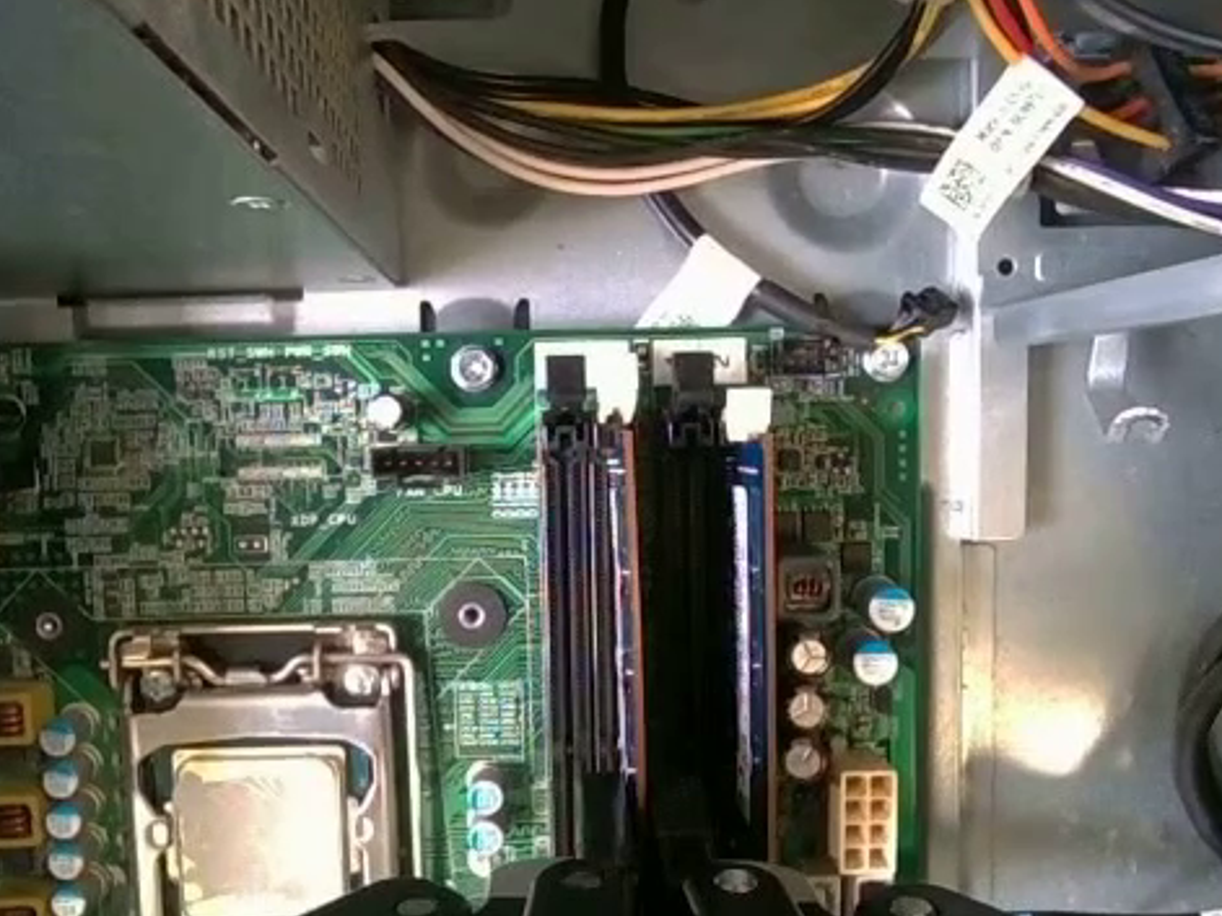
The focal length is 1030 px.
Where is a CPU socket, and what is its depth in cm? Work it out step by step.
Pixel: (271, 730)
Edges: (133, 806), (417, 775)
Apparent span = √((417 − 133)² + (806 − 775)²) = 286 px
Real span ≈ 5.0 cm
Depth = focal length × real span ÷ apparent span = 1030 × 5.0 ÷ 286 = 18.0 cm
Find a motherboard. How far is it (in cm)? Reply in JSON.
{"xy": [136, 652], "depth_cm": 17.6}
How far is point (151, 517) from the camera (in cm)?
17.9
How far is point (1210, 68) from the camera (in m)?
0.174
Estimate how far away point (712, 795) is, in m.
0.167
